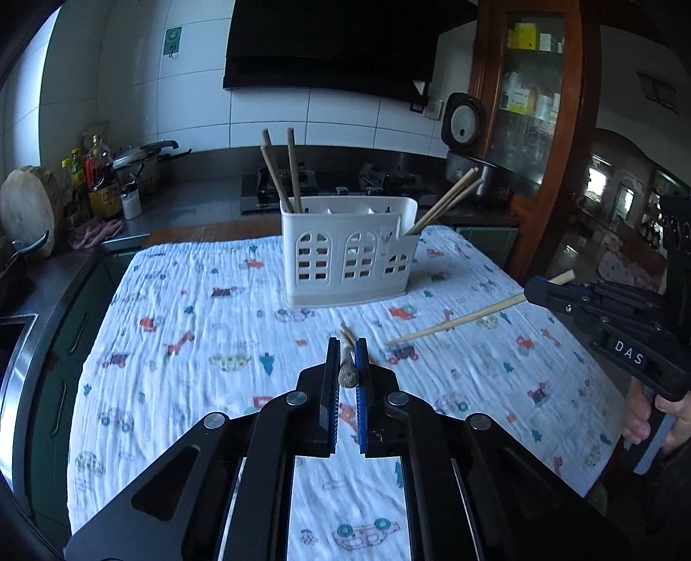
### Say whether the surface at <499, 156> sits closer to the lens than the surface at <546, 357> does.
nope

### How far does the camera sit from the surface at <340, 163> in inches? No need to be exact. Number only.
45

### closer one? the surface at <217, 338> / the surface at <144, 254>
surface at <217, 338>

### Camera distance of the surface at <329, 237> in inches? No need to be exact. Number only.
13

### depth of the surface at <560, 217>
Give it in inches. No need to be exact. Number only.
36

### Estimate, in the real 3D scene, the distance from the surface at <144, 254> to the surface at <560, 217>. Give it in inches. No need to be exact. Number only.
59

